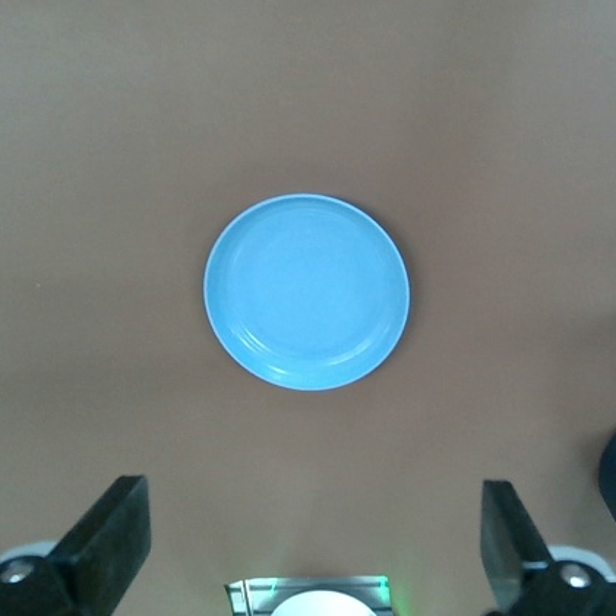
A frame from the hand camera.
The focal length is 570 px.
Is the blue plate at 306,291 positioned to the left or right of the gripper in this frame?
left
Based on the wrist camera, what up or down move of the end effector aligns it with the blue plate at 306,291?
up 0.9 cm
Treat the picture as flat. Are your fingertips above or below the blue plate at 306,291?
below
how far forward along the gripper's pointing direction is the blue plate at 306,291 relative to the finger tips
40.3 cm
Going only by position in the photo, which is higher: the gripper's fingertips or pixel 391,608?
the gripper's fingertips
